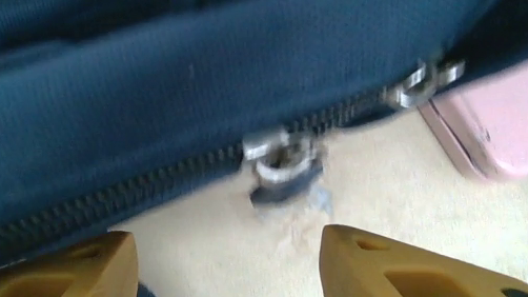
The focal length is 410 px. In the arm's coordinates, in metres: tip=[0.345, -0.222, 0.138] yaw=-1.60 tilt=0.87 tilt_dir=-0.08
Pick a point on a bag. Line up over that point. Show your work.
Bag: at (205, 57)
Spot straight below the gripper: (209, 263)
Offset right in the picture ≈ -0.007 m
Offset up in the picture ≈ 0.021 m
Picture right, in the arm's axes = (cos(yaw), sin(yaw)) = (cos(-1.60), sin(-1.60)) = (-0.029, -1.000)
Picture up, in the arm's axes = (-sin(yaw), cos(yaw)) = (1.000, -0.029)
Move = offset right · picture right + offset up · picture up = -0.007 · (-0.029, -1.000) + 0.021 · (1.000, -0.029) = (0.021, 0.006) m
Goal = tip + move = (0.345, -0.222) + (0.021, 0.006) = (0.366, -0.216) m
Distance to move = √(0.021² + 0.006²) = 0.022 m
Lined up before the move (within 0.02 m)? 0.022 ≥ 0.02, so no
